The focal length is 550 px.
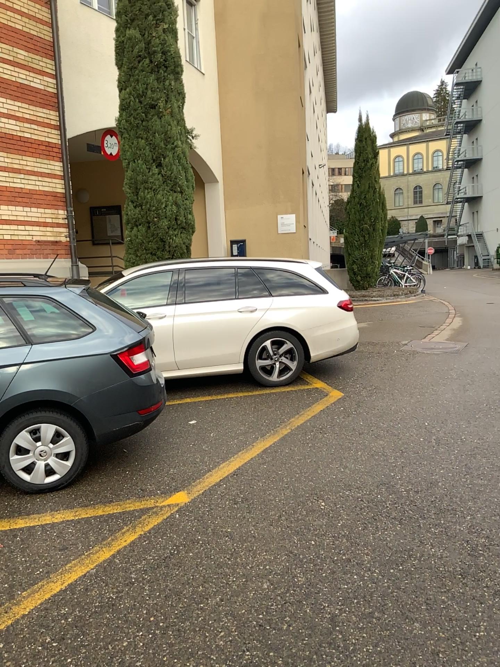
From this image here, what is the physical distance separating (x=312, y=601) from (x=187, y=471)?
169 centimetres

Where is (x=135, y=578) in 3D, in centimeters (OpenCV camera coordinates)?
(-57, 126, 278)

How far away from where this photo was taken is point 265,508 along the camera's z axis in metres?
3.45

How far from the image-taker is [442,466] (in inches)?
156

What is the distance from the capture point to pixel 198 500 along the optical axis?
3.59 metres

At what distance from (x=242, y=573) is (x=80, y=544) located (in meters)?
0.97

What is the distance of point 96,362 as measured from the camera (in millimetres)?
3838

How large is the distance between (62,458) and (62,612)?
1394mm

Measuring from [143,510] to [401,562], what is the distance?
1.58 meters

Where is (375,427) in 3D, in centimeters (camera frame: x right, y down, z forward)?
(108, 86, 473)

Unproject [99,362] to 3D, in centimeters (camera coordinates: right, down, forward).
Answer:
(-104, 25, 384)

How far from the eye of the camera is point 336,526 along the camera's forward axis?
319 centimetres

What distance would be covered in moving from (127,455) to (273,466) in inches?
46.9

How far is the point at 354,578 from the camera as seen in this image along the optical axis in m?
2.70

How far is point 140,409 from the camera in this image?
162 inches

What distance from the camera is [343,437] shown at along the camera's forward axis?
14.9 feet

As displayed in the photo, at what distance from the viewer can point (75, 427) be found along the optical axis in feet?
12.5
